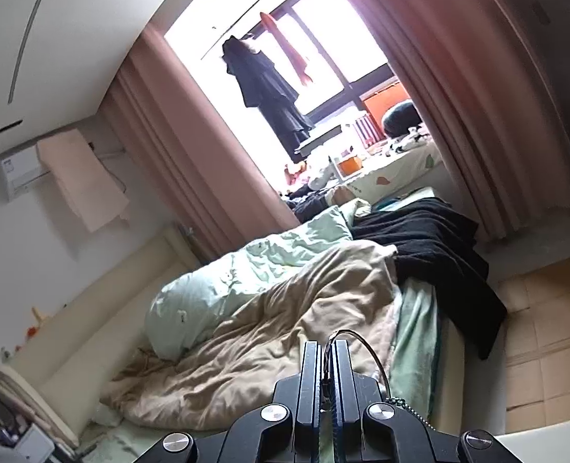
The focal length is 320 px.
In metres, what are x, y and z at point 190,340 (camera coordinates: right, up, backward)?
(-0.438, -0.481, -1.326)

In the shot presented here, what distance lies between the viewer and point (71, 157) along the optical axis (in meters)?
2.056

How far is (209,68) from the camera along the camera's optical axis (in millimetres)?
2369

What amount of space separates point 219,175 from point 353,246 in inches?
53.66

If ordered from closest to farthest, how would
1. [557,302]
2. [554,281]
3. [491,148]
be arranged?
1. [557,302]
2. [554,281]
3. [491,148]

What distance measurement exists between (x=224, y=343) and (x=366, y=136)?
6.203ft

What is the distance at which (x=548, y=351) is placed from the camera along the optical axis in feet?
2.308

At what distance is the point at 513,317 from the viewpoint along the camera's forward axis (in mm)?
947

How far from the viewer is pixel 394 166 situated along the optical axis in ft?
5.445

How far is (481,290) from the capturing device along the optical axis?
3.081 ft

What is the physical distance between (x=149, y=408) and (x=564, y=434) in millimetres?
1356

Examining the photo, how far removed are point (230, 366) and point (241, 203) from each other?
53.09 inches

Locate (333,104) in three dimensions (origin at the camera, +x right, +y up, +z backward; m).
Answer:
(0.394, 1.109, -2.564)

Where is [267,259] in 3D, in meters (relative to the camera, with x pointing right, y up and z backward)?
(-0.091, -0.140, -1.613)

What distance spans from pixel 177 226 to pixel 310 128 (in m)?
1.342

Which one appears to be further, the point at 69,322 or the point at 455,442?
the point at 69,322

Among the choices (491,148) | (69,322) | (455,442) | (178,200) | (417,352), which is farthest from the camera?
(178,200)

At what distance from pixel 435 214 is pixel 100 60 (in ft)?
7.575

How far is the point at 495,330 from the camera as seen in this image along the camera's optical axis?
931 mm

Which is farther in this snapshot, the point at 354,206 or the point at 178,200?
the point at 178,200

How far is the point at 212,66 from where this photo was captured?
93.92 inches

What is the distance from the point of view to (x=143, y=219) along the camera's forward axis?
2.518 m

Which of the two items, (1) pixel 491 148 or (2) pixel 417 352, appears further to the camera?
(1) pixel 491 148
